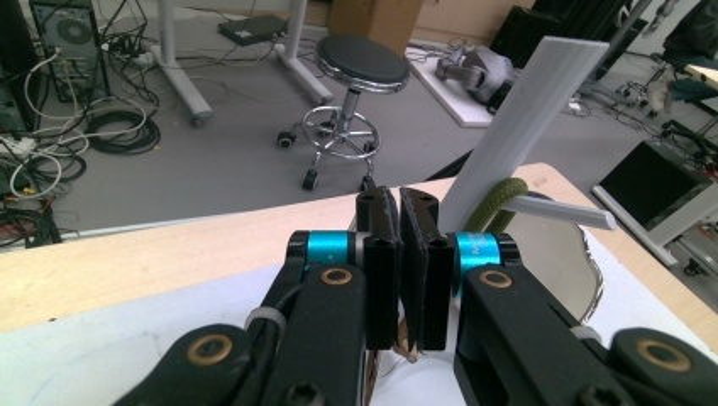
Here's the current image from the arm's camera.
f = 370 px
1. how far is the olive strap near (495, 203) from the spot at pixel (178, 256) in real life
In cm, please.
about 28.0 cm
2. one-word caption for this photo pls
Workshop
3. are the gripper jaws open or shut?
The jaws are nearly shut, with just a narrow gap between them.
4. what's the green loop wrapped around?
the grey stand's peg
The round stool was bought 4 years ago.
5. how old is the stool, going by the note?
4 years
